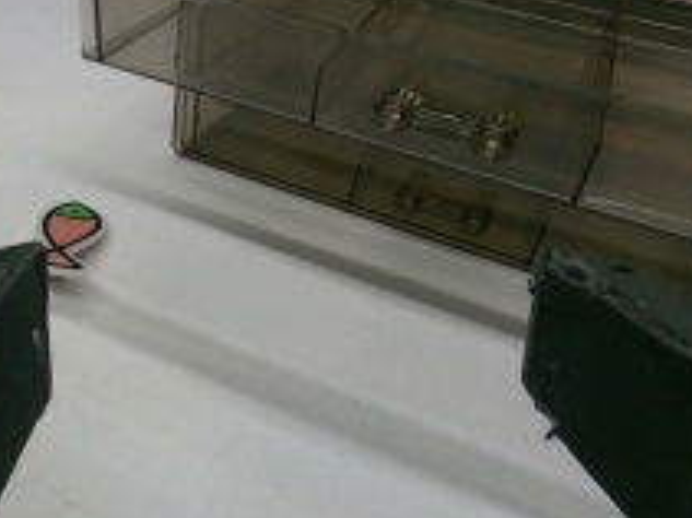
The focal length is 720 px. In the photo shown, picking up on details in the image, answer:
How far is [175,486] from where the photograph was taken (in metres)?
0.18

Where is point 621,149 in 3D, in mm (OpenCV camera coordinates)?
(64, -26, 181)

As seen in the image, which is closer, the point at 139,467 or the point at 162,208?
the point at 139,467

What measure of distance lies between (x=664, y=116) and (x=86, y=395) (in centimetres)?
16.3

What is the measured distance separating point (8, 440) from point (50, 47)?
0.35 metres

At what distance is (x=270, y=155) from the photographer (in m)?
0.29

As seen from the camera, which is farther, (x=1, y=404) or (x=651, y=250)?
(x=651, y=250)

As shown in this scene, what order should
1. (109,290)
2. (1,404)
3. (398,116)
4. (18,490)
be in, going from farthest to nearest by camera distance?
(109,290), (398,116), (18,490), (1,404)

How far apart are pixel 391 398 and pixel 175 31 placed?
126 millimetres

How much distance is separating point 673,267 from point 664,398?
0.20 meters

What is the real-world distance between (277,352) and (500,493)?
0.244 feet

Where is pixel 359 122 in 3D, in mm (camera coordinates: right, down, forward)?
(3, -37, 197)

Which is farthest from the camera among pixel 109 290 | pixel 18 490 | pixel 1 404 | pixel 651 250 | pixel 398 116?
pixel 651 250

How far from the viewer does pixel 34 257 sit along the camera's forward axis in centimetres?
8.5

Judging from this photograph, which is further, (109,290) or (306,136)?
(306,136)

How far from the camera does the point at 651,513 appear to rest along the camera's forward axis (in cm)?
8.2

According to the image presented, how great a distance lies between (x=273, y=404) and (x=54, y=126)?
182mm

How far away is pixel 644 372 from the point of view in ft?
0.27

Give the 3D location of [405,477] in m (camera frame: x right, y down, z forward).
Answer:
(0.015, 0.059, 0.199)

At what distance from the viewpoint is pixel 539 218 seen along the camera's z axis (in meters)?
0.27

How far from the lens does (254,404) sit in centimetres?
20.6

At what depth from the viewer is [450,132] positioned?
19.1cm

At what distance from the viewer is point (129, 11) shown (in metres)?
0.20
